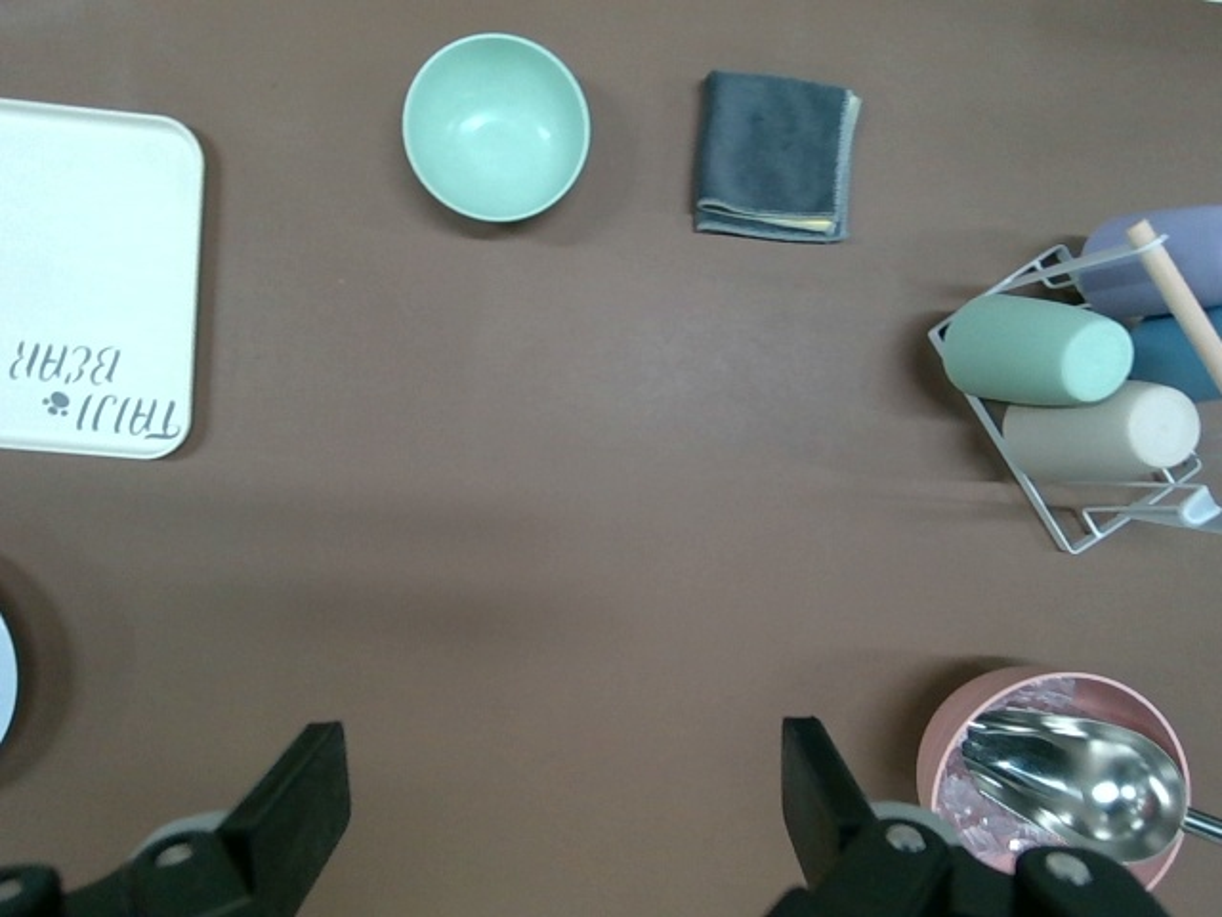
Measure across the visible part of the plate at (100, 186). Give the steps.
Real span ≈ 26.8 cm
Opposite edges: (102, 111), (102, 455)
Apparent span = 455 − 111 = 344 px
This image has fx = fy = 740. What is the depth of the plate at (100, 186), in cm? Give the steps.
Depth = focal length × real span ÷ apparent span = 740 × 26.8 ÷ 344 = 57.7 cm
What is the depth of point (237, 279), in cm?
58.4
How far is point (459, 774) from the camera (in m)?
0.613
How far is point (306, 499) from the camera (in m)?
0.595
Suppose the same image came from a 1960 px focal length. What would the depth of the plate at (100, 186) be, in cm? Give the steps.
Depth = focal length × real span ÷ apparent span = 1960 × 26.8 ÷ 344 = 152.7 cm
